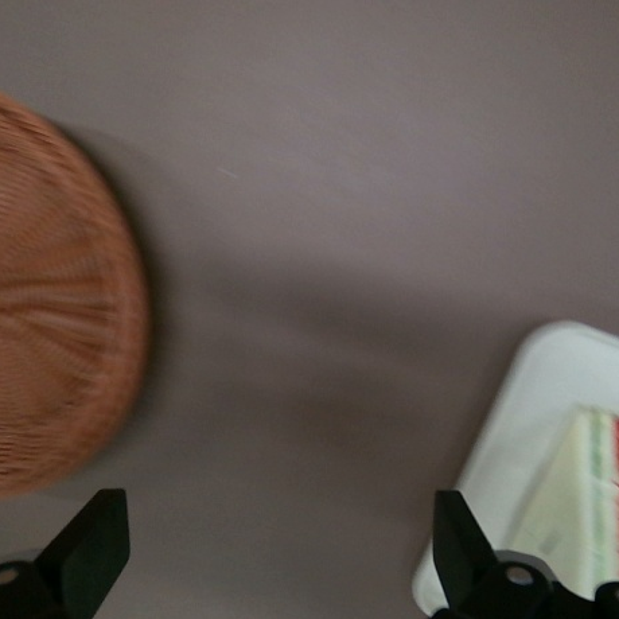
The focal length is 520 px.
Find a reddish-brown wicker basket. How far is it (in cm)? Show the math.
Pixel: (19, 302)
Edges: (18, 105), (18, 491)
Apparent span = 491 - 105 = 386 px
Real span ≈ 26.3 cm
Depth = focal length × real span / apparent span = 520 × 26.3 / 386 = 35.4 cm
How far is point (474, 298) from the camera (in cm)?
37.6
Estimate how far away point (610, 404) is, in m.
0.382
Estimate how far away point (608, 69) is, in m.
0.337
